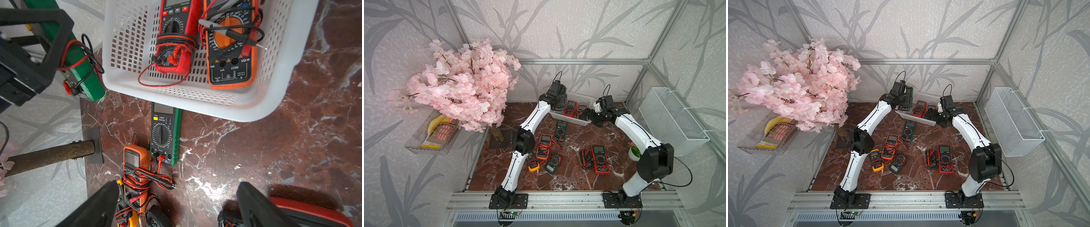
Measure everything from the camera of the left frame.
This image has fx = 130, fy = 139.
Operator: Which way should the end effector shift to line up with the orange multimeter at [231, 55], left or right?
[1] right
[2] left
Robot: 1
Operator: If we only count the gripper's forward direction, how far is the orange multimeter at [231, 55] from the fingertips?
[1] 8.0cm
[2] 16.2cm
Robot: 2
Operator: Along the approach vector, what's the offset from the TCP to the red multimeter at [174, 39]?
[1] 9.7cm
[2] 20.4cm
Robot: 2
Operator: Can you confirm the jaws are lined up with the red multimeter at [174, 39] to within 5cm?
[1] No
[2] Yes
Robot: 1
